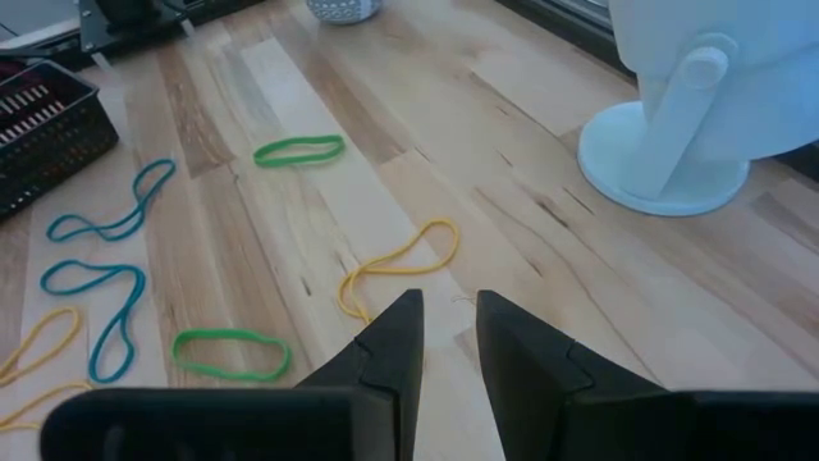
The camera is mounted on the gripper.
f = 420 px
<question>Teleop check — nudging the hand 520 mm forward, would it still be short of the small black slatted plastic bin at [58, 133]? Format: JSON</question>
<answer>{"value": false}</answer>
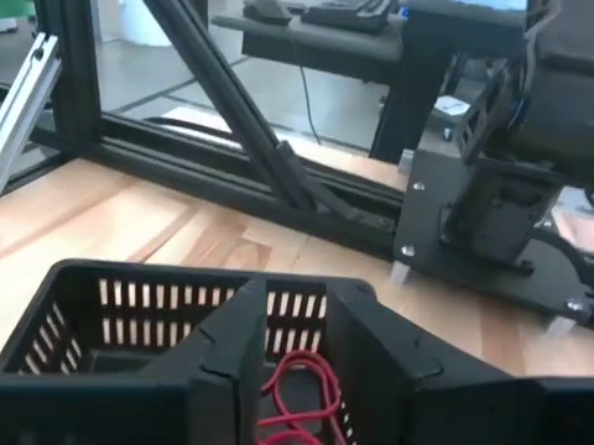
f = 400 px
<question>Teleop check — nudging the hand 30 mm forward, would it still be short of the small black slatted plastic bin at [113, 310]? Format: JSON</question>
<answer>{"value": true}</answer>
